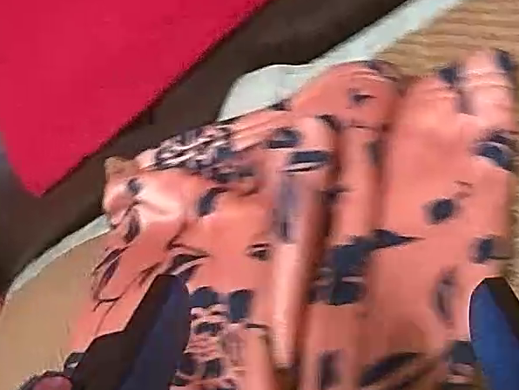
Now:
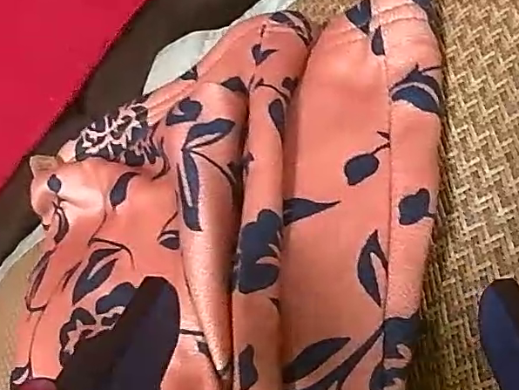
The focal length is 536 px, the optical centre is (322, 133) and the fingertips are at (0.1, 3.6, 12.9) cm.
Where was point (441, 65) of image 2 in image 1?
[517, 129]
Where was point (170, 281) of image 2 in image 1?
[255, 289]
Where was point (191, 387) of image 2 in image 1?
[269, 385]
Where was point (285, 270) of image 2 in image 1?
[368, 289]
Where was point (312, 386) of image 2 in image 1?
out of view
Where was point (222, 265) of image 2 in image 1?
[306, 280]
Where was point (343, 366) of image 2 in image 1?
[412, 378]
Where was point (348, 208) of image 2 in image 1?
[428, 243]
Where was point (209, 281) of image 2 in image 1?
[295, 292]
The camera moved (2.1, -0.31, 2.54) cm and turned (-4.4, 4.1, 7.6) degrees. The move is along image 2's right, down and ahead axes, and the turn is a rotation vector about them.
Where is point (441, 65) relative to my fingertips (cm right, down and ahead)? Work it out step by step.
Match in image 1: (517, 129)
Lens distortion: too large to triangulate
Depth ~ 21.0 cm
Right of the camera ~ 4.8 cm
Down from the camera ~ -2.8 cm
Offset = (right, down, depth) - fingertips = (4.8, -2.8, 21.0) - (0.1, 3.6, 12.9) = (4.7, -6.4, 8.1) cm
Would closing now pinch that exact spot? no
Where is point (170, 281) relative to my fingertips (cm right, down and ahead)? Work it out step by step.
Match in image 1: (255, 289)
Lens distortion: too large to triangulate
Depth ~ 18.8 cm
Right of the camera ~ -5.6 cm
Down from the camera ~ 5.5 cm
Offset = (right, down, depth) - fingertips = (-5.6, 5.5, 18.8) - (0.1, 3.6, 12.9) = (-5.7, 1.9, 5.9) cm
Would closing now pinch that exact spot? no
